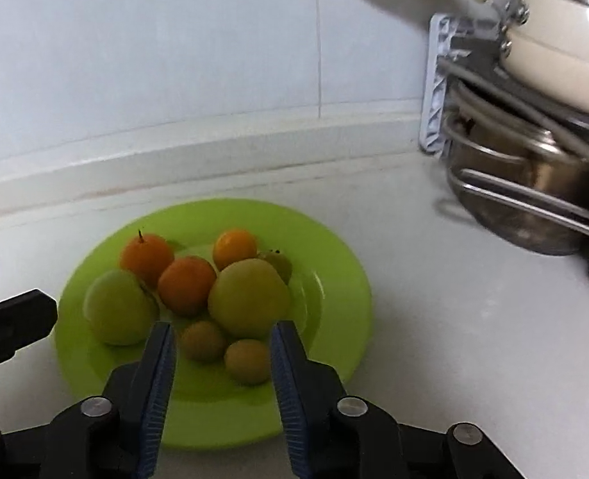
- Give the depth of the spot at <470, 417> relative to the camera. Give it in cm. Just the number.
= 21.1
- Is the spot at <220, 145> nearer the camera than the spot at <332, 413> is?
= no
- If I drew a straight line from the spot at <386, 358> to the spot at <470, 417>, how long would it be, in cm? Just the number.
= 7.0
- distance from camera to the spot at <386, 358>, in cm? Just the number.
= 24.6
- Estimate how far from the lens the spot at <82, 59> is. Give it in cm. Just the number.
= 30.5
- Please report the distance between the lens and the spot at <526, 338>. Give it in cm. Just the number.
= 25.3
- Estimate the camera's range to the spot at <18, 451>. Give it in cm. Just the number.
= 5.7
